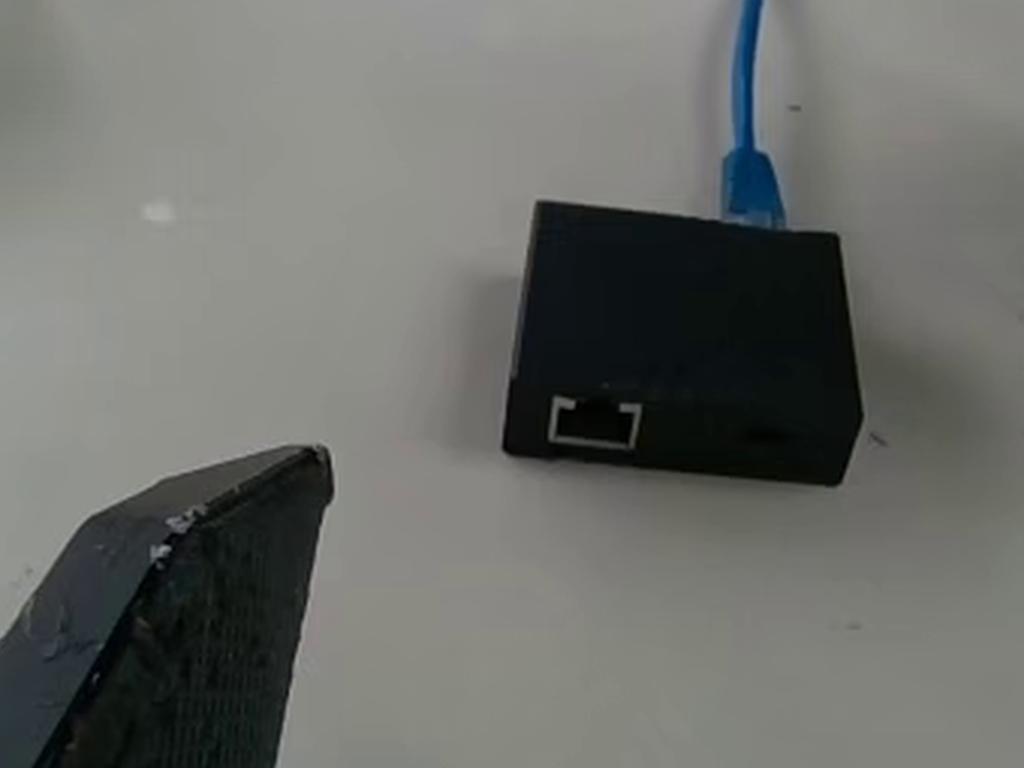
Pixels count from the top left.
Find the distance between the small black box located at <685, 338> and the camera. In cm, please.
19.0 cm

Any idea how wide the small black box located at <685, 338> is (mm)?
54 mm

